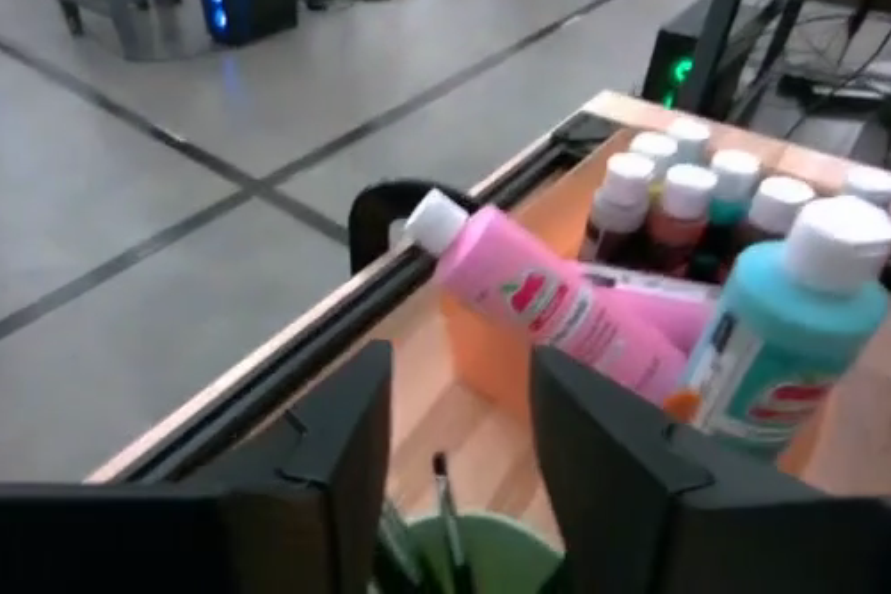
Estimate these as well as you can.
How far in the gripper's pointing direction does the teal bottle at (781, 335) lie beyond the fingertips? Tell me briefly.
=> Close to 8 cm.
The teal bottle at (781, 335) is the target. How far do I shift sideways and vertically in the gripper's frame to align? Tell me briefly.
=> Shift 12 cm right and 3 cm down.
